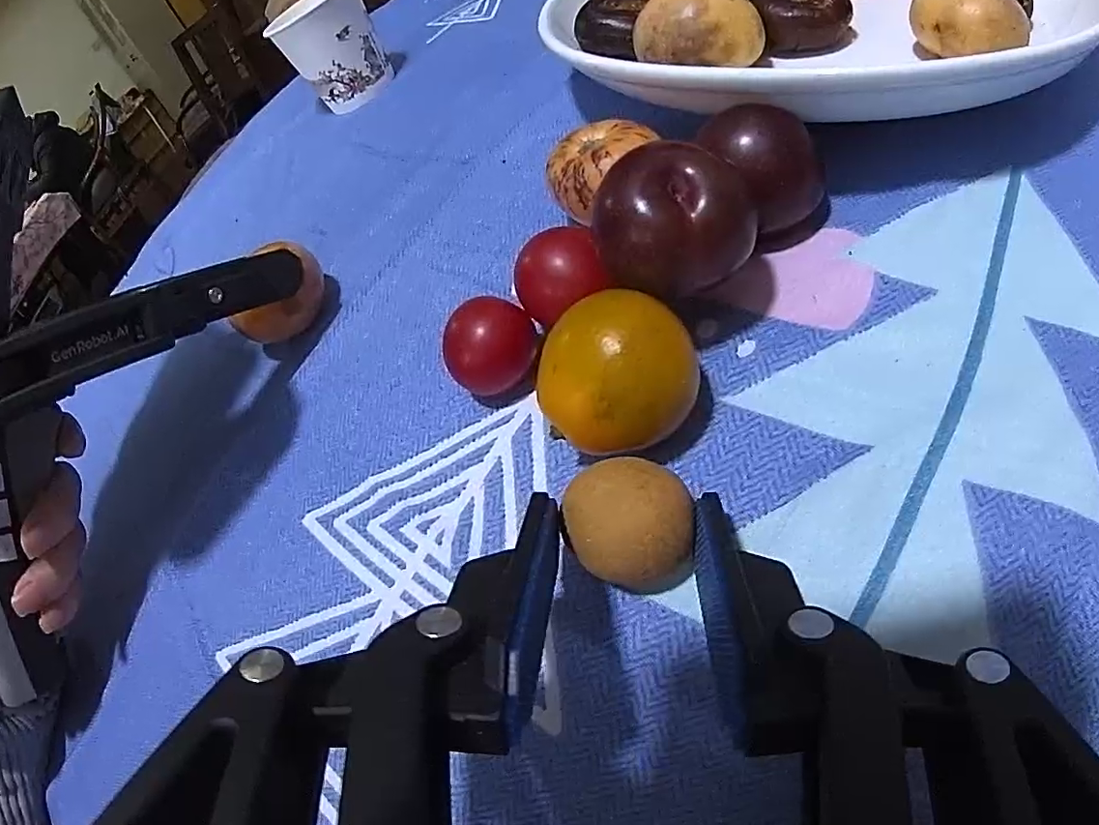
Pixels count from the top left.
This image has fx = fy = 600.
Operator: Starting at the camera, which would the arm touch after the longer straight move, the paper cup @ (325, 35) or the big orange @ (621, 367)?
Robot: the paper cup
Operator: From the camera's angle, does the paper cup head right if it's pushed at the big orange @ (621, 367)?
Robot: yes
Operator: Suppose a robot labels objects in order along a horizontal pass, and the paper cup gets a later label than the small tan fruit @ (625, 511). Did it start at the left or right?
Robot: right
